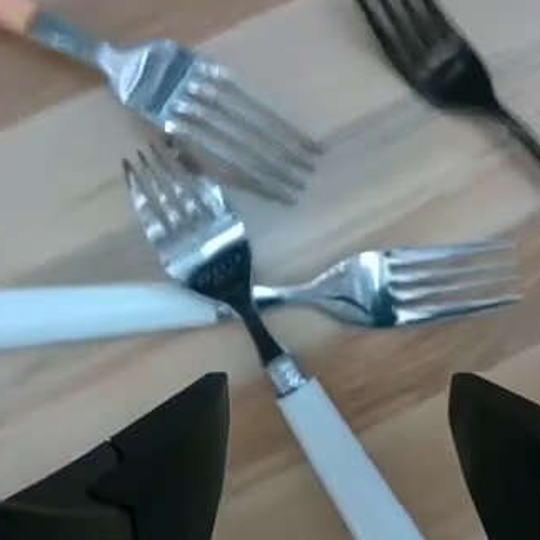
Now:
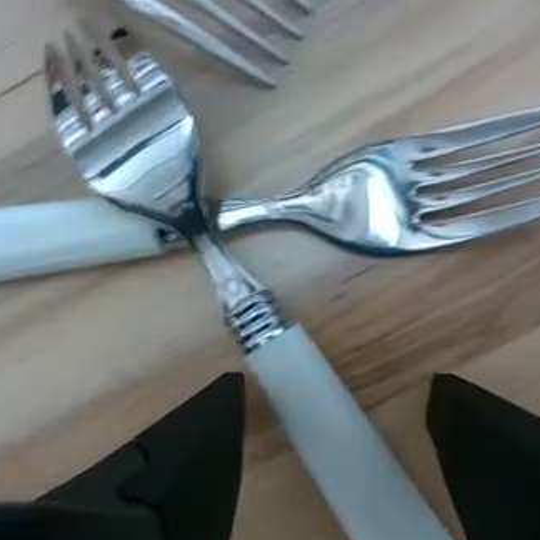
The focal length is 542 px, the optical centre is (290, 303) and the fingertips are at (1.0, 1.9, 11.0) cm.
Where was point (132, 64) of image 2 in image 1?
[199, 186]
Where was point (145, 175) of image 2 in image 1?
[207, 266]
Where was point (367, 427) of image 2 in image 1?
[359, 448]
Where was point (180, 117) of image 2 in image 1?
[234, 223]
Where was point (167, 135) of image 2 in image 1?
[225, 237]
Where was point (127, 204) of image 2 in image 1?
[194, 285]
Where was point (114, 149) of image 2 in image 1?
[185, 244]
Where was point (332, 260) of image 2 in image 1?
[334, 330]
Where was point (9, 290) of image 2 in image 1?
[92, 346]
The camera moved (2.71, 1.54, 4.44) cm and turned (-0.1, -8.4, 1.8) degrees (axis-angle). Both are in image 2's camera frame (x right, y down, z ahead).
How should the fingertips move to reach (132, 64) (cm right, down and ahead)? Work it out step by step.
In image 1: (199, 186)
Lens distortion: small
Without the rotation = (199, 186) rotated by (0.1, 8.4, -1.8) degrees = (276, 188)
Disparity in x = 276 - 132 = 144 px
Pixels from centre = 276 - 290 = -14 px
Depth = (focal length * move right - pixels from centre * move ahead) / disparity = (542 * 2.71 - (-14) * 4.44) / 144 = (1468.82 - (-62.16)) / 144 = 1530.98 / 144 = 10.6 cm
Right of the camera = (x - centre x) * depth / focal length = (132 - 290) * 10.6 / 542 = -3.1 cm
Down from the camera = (y - centre y) * depth / focal length = (64 - 303) * 10.6 / 542 = -4.7 cm
Offset = (right, down, depth) - fingertips = (-3.1, -4.7, 10.6) - (1.0, 1.9, 11.0) = (-4.1, -6.6, -0.4) cm
Between the fingers? no
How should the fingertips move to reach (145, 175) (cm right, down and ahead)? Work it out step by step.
In image 1: (207, 266)
Lens distortion: small
Without the rotation = (207, 266) rotated by (0.1, 8.4, -1.8) degrees = (286, 267)
Disparity in x = 286 - 145 = 141 px
Pixels from centre = 286 - 290 = -4 px
Depth = (focal length * move right - pixels from centre * move ahead) / disparity = (542 * 2.71 - (-4) * 4.44) / 141 = (1468.82 - (-17.76)) / 141 = 1486.58 / 141 = 10.5 cm
Right of the camera = (x - centre x) * depth / focal length = (145 - 290) * 10.5 / 542 = -2.8 cm
Down from the camera = (y - centre y) * depth / focal length = (175 - 303) * 10.5 / 542 = -2.5 cm
Offset = (right, down, depth) - fingertips = (-2.8, -2.5, 10.5) - (1.0, 1.9, 11.0) = (-3.8, -4.4, -0.5) cm
Between the fingers? no
